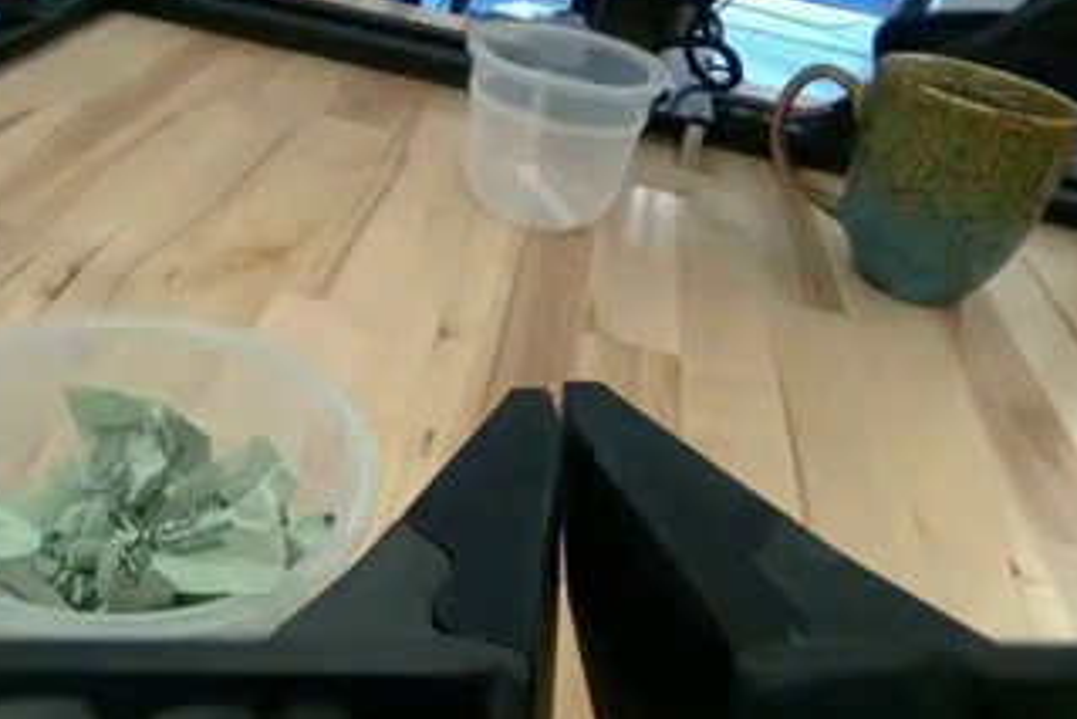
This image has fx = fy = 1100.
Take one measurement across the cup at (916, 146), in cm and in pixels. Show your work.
Real size ≈ 12.7 cm
Edges: (855, 269), (958, 63)
Size in the image = √((958 − 855)² + (269 − 63)²) = 230 px
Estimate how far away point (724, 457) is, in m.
0.418
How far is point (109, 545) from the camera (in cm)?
23.1
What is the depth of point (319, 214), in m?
0.541
